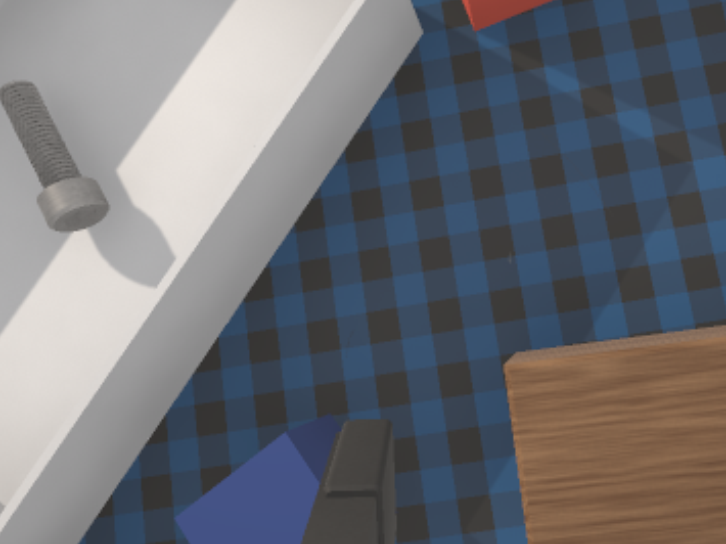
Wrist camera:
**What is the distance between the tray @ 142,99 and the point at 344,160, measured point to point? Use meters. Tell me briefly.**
Looks like 0.077 m.

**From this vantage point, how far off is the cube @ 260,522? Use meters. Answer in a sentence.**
The camera is 0.177 m from the cube @ 260,522.

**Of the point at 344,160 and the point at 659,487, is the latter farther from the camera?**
No

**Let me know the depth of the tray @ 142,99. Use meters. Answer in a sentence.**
I'd estimate 0.239 m.

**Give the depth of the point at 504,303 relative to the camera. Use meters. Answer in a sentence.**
It's 0.200 m away.

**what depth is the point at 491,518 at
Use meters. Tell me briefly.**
Roughly 0.196 m.

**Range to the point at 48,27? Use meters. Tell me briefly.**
Close to 0.252 m.

